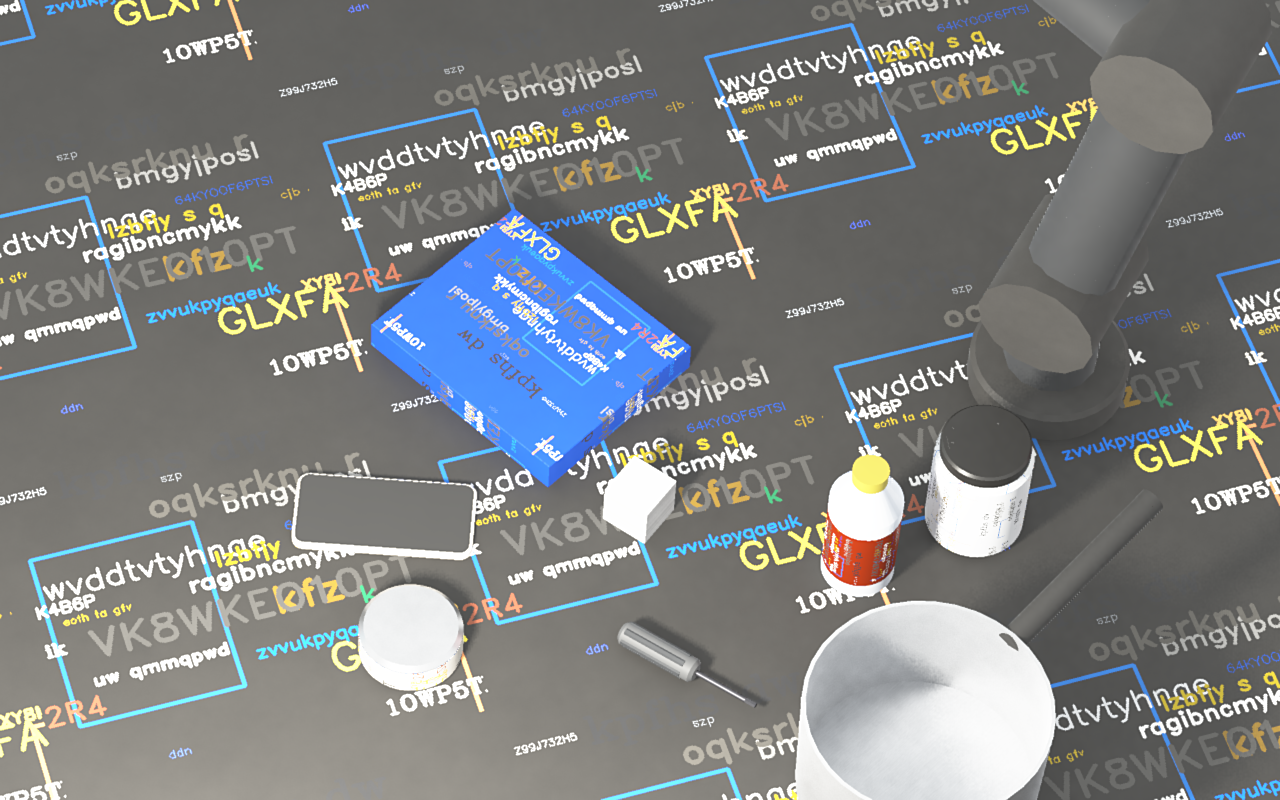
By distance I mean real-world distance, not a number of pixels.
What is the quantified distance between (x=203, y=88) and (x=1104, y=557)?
941mm

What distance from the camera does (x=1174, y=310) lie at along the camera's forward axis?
4403mm

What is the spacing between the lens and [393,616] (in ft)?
13.610

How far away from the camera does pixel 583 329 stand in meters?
4.326

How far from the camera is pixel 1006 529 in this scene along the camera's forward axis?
422.0 centimetres

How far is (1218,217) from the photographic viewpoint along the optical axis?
446.3cm

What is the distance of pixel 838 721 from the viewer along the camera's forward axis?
4146mm

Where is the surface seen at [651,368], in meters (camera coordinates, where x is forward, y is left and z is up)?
(4.306, -0.010, 0.026)

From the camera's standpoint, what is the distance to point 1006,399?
429.9 centimetres

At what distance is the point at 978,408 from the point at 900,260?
10.44 inches

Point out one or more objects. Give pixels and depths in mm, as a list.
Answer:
- phone (384, 516): 4236 mm
- cube (639, 499): 4216 mm

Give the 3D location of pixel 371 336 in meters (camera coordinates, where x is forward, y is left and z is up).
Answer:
(4.335, 0.227, 0.054)

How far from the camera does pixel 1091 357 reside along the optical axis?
4290mm

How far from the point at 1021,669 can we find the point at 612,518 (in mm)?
382

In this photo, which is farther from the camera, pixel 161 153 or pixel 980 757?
pixel 161 153

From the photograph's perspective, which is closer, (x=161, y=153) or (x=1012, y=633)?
(x=1012, y=633)

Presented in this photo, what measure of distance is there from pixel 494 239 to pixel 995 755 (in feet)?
2.092
